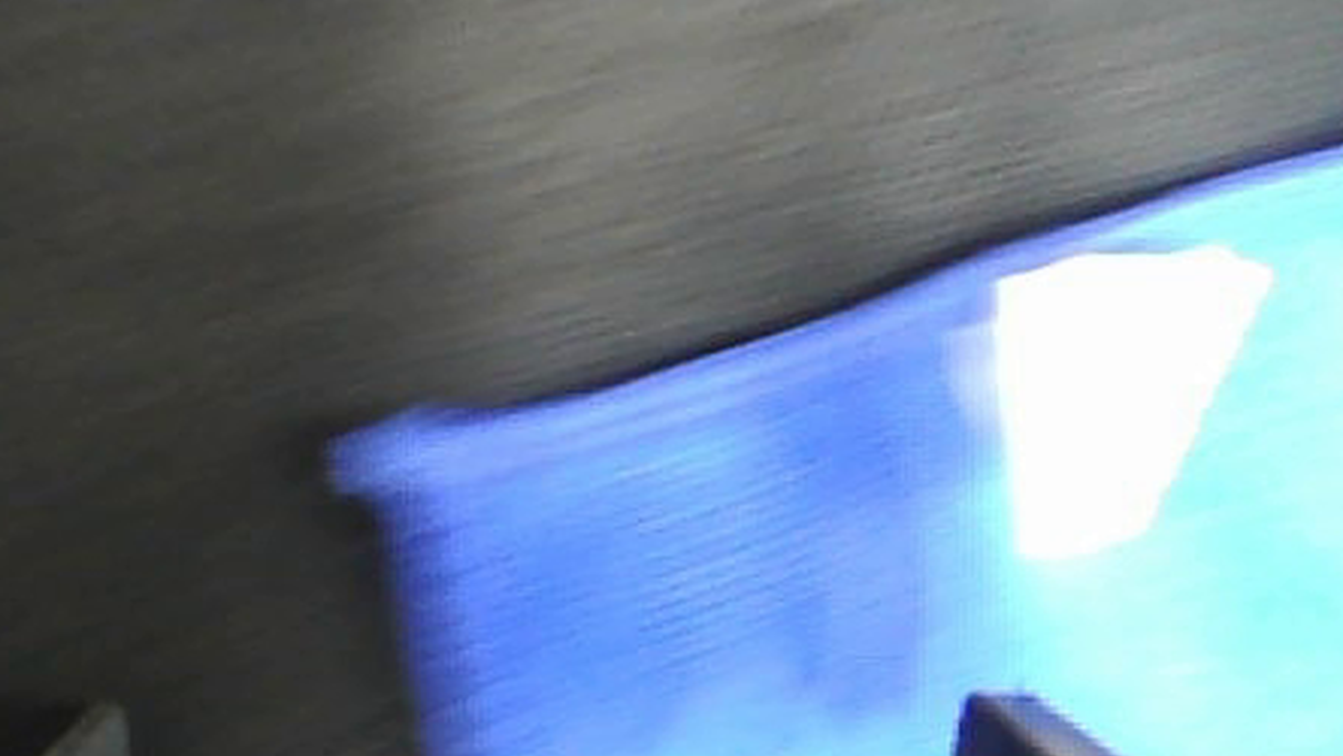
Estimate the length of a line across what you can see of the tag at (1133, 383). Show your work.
Real size ≈ 2.8 cm
Edges: (1125, 251), (1143, 529)
Size in the image = sqrt((1143 - 1125)^2 + (529 - 251)^2) = 279 px
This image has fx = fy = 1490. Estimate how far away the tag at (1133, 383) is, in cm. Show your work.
Distance from the camera = focal length * real size / size in the image = 1490 * 2.8 / 279 = 15.0 cm
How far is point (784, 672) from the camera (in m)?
0.140
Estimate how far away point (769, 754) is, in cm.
14.0
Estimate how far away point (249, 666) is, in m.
0.123
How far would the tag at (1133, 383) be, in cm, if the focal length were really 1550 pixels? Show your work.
Distance from the camera = focal length * real size / size in the image = 1550 * 2.8 / 279 = 15.6 cm
